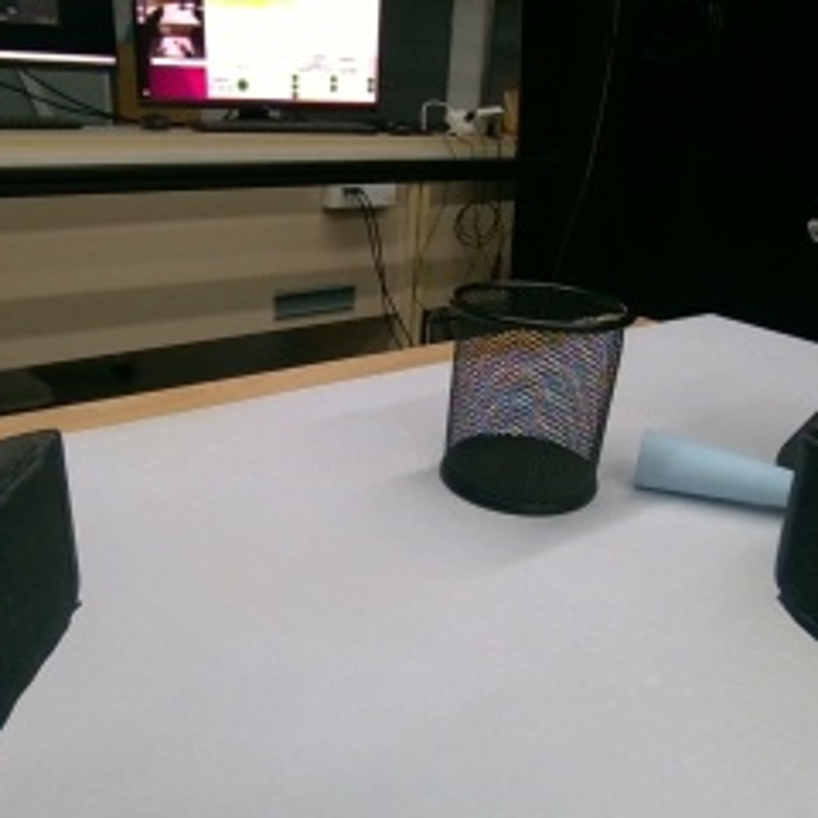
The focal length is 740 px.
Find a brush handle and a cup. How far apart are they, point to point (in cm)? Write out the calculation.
Brush handle: pixel (714, 465), depth: about 37.6 cm
Cup: pixel (529, 400), depth: about 34.8 cm
Gap in the image plane: about 10.7 cm
Depth gap = 37.6 - 34.8 = 2.8 cm
Total distance = sqrt(gap in the image plane^2 + depth gap^2) = sqrt(10.7^2 + 2.8^2) = 11.1 cm
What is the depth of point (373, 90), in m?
1.85
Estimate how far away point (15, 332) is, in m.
1.39
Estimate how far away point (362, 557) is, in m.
0.33
